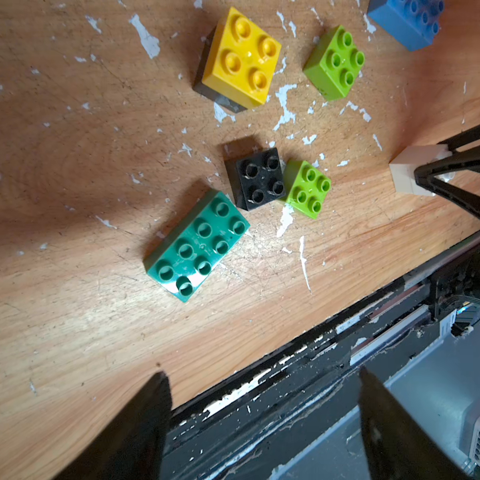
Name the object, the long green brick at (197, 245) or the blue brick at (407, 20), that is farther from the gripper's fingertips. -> The blue brick
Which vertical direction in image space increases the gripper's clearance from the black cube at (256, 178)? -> Down
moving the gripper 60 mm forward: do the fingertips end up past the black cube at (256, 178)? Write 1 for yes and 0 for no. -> 0
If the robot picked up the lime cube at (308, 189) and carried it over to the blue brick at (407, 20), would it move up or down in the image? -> Up
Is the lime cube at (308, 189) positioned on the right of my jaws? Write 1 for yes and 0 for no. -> 1
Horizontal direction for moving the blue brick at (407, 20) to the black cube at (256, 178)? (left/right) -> Left
